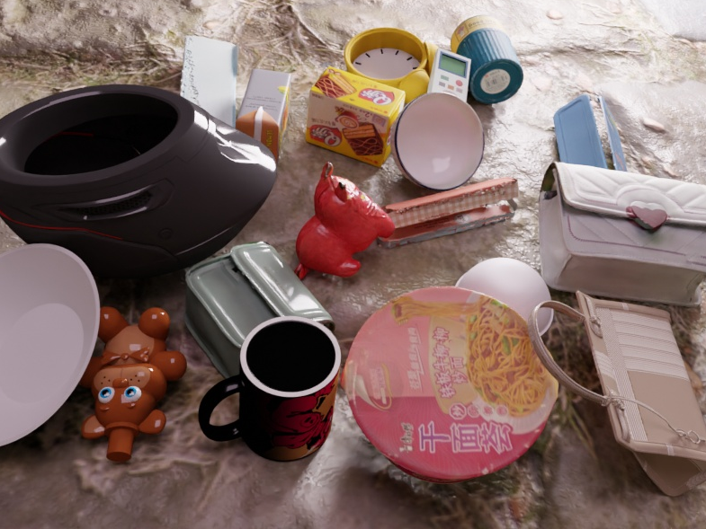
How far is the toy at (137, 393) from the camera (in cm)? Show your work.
Edge pixels: (156, 307), (112, 461)
Physical size ≈ 13.8 cm
Apparent size = √((156 − 112)² + (461 − 307)²) = 160 px
Focal length ≈ 830 px
Depth = focal length × physical size / apparent size = 830 × 13.8 / 160 = 71.6 cm
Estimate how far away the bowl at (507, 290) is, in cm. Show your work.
Edge pixels: (463, 274), (552, 322)
Physical size ≈ 10.8 cm
Apparent size = √((552 − 463)² + (322 − 274)²) = 101 px
Depth = focal length × physical size / apparent size = 830 × 10.8 / 101 = 88.8 cm
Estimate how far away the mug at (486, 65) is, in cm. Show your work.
Edge pixels: (468, 18), (505, 100)
Physical size ≈ 12.8 cm
Apparent size = √((505 − 468)² + (100 − 18)²) = 90 px
Depth = focal length × physical size / apparent size = 830 × 12.8 / 90 = 118.0 cm
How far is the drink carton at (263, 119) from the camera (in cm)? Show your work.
Edge pixels: (290, 74), (271, 152)
Physical size ≈ 9.7 cm
Apparent size = √((290 − 271)² + (152 − 74)²) = 80 px
Depth = focal length × physical size / apparent size = 830 × 9.7 / 80 = 100.6 cm
